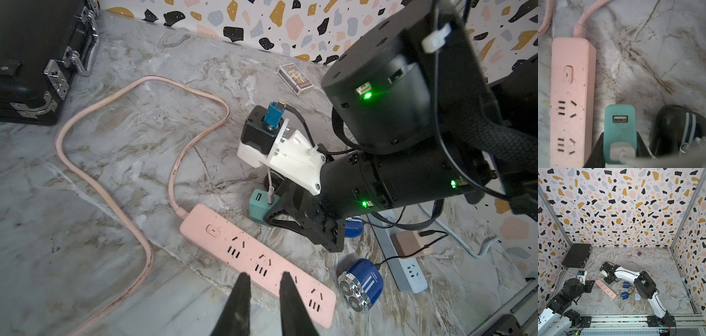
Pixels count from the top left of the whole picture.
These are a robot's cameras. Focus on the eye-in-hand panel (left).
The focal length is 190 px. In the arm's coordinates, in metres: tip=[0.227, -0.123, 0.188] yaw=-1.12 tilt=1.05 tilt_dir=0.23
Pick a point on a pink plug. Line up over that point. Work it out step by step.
Pink plug: at (410, 242)
Where the gripper would land: (215, 290)
Gap right in the picture ~ 0.304 m
Gap up in the picture ~ 0.066 m
Picture right, in the arm's axes = (cos(yaw), sin(yaw)) = (cos(-1.12), sin(-1.12)) = (0.436, -0.900)
Picture up, in the arm's axes = (-sin(yaw), cos(yaw)) = (0.900, 0.436)
Move = gap right * picture right + gap up * picture up = 0.304 * (0.436, -0.900) + 0.066 * (0.900, 0.436) = (0.192, -0.245) m
Goal = tip + move = (0.227, -0.123) + (0.192, -0.245) = (0.419, -0.368) m
Length of the move = sqrt(0.192**2 + (-0.245)**2) = 0.311 m
Lined up to begin with (within 0.02 m)? 0.311 >= 0.02, so no
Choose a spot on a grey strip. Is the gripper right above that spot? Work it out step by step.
Grey strip: at (413, 279)
Where the gripper would land: (215, 290)
Gap right in the picture ~ 0.329 m
Gap up in the picture ~ 0.018 m
Picture right, in the arm's axes = (cos(yaw), sin(yaw)) = (cos(-1.12), sin(-1.12)) = (0.436, -0.900)
Picture up, in the arm's axes = (-sin(yaw), cos(yaw)) = (0.900, 0.436)
Move = gap right * picture right + gap up * picture up = 0.329 * (0.436, -0.900) + 0.018 * (0.900, 0.436) = (0.160, -0.288) m
Goal = tip + move = (0.227, -0.123) + (0.160, -0.288) = (0.387, -0.411) m
Length of the move = sqrt(0.160**2 + (-0.288)**2) = 0.329 m
Lined up (within 0.02 m)? 0.329 >= 0.02, so no
